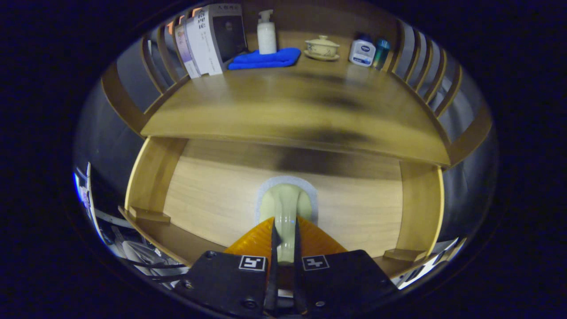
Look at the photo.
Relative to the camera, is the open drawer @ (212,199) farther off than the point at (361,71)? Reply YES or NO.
NO
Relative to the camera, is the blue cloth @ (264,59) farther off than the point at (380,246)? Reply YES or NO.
YES
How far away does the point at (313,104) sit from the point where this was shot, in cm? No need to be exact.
15
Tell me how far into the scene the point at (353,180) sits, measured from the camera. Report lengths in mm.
203
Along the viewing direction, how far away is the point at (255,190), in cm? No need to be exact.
20
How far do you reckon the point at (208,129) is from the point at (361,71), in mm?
342
